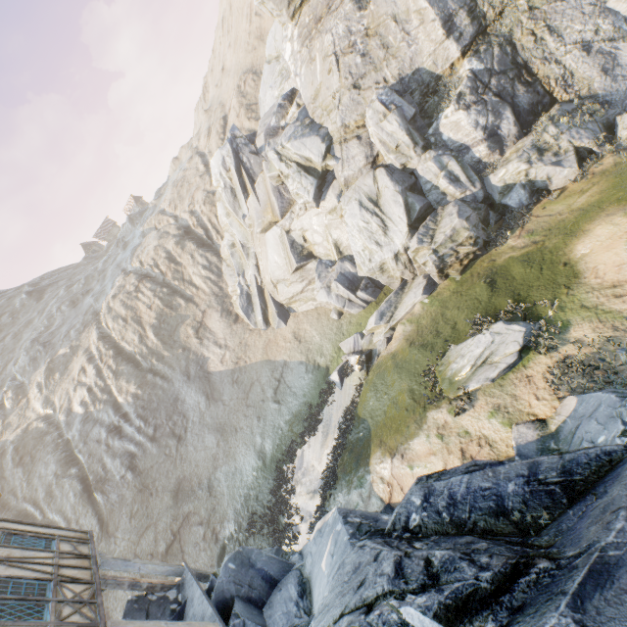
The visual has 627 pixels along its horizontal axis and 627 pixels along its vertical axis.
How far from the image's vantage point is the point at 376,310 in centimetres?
1934

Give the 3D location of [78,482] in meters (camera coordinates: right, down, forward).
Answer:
(-21.79, 15.69, 29.11)

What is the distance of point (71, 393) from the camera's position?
3806 centimetres

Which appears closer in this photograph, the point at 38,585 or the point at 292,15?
the point at 38,585

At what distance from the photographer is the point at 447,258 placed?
15.3 m

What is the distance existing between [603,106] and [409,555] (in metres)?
19.0

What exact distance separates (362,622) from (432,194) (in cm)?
1769

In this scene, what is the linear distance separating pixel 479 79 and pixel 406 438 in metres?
16.9

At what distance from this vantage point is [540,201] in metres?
13.9

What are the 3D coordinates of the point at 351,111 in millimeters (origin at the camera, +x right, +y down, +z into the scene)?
(2269, -12170, 18859)

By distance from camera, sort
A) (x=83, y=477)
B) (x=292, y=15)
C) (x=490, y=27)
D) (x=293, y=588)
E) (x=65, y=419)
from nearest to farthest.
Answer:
(x=293, y=588) < (x=490, y=27) < (x=292, y=15) < (x=83, y=477) < (x=65, y=419)

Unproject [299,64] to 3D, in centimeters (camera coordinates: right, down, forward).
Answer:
(-97, -1701, 2139)

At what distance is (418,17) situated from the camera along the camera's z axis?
1540cm

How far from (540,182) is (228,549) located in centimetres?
2590

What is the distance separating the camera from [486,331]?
468 inches

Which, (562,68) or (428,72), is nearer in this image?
(562,68)

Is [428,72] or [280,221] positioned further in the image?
[280,221]

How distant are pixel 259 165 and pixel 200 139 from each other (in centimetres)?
3476

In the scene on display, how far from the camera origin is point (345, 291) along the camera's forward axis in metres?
21.3

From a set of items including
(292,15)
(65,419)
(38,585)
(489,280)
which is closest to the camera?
(38,585)

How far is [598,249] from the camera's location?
1045 cm

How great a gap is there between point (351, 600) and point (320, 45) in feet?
83.2

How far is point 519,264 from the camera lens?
12891 mm
